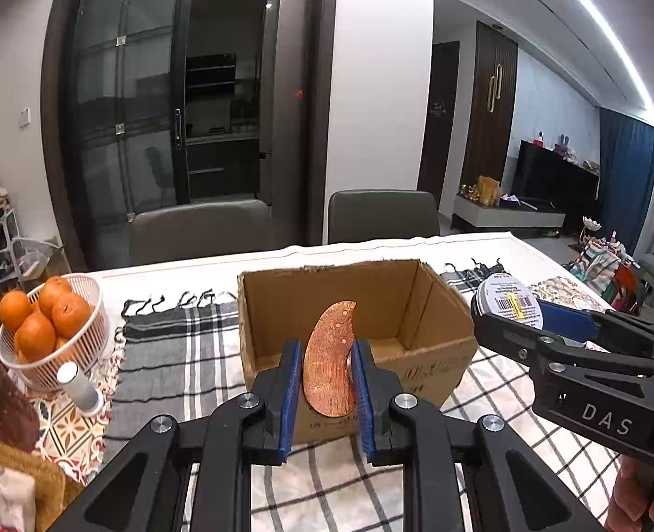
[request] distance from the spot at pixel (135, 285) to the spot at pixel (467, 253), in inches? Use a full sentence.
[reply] The segment joining the spot at pixel (135, 285) and the spot at pixel (467, 253) has a length of 33.4 inches.
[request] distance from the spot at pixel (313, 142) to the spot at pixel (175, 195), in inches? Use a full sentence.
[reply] The segment joining the spot at pixel (313, 142) and the spot at pixel (175, 195) has a length of 31.2 inches.
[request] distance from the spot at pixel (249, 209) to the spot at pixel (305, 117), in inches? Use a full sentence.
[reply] The segment joining the spot at pixel (249, 209) and the spot at pixel (305, 117) has a length of 41.3 inches.
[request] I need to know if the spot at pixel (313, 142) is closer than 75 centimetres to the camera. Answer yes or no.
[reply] no
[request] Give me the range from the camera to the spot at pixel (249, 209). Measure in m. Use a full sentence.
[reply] The depth of the spot at pixel (249, 209) is 0.670 metres.
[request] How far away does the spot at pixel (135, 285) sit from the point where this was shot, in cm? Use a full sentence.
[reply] The distance from the camera to the spot at pixel (135, 285) is 52.9 centimetres.
